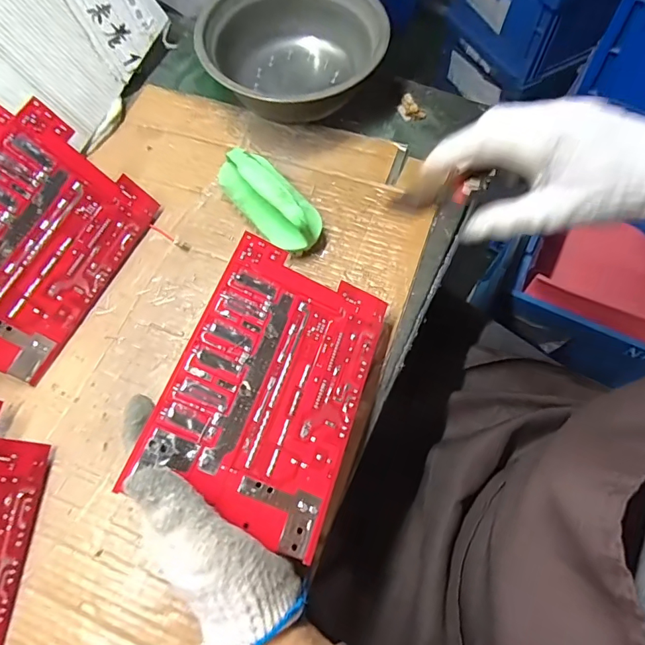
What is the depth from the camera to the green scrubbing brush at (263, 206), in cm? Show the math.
Opposite edges: (226, 153), (316, 243)
Real span across the view ≈ 11.8 cm
Span in pixels = √((316 - 226)² + (243 - 153)²) = 127 px
Focal length ≈ 450 px
Depth = focal length × real span / span in pixels = 450 × 11.8 / 127 = 41.8 cm
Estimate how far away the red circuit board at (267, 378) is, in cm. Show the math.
Opposite edges: (353, 285), (256, 539)
Real span across the view ≈ 19.1 cm
Span in pixels = √((353 - 256)² + (539 - 285)²) = 272 px
Depth = focal length × real span / span in pixels = 450 × 19.1 / 272 = 31.6 cm
